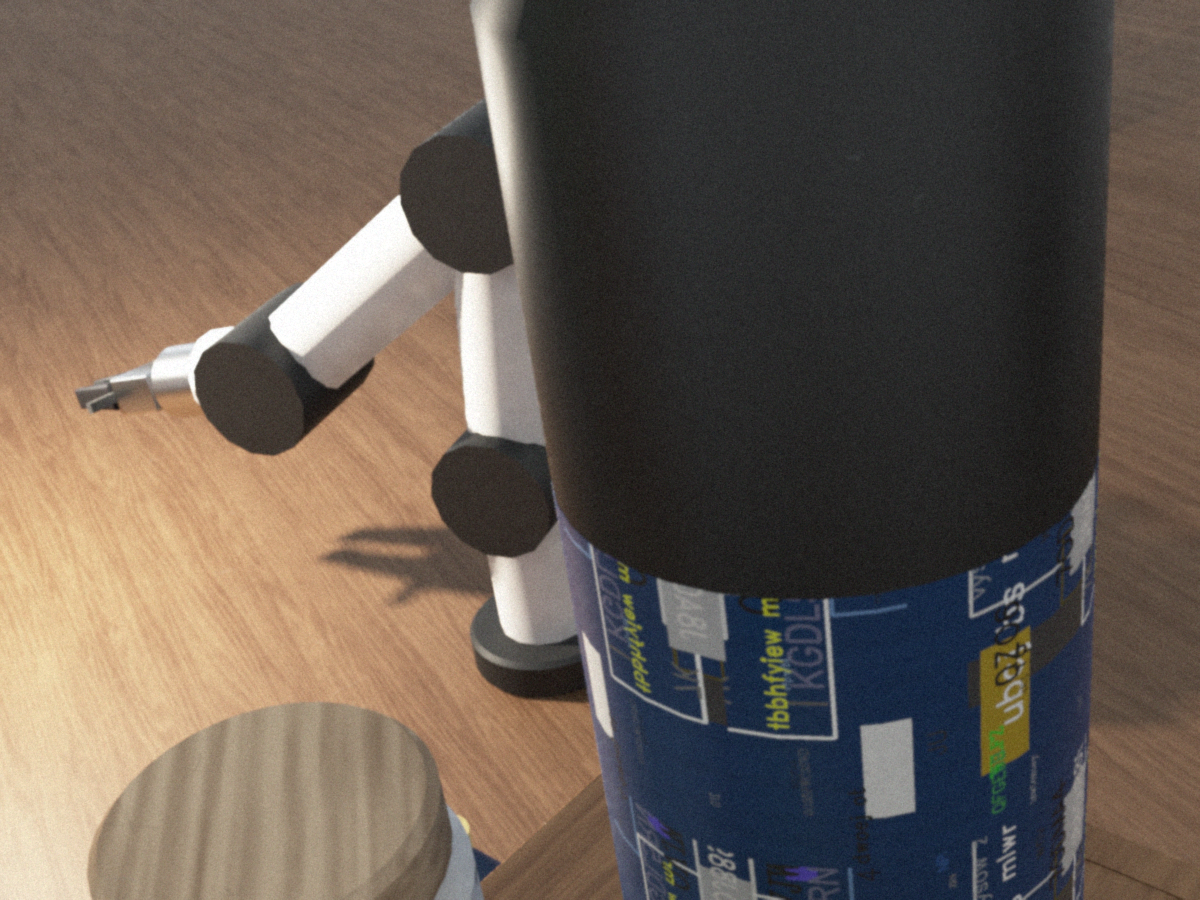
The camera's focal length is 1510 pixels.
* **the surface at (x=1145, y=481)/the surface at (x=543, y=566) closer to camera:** the surface at (x=543, y=566)
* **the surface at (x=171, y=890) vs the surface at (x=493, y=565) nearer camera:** the surface at (x=171, y=890)
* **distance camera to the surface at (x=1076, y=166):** 19.5 cm
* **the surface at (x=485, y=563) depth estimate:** 141.0 cm
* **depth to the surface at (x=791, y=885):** 24.0 cm
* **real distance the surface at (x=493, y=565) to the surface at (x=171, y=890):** 98.2 cm
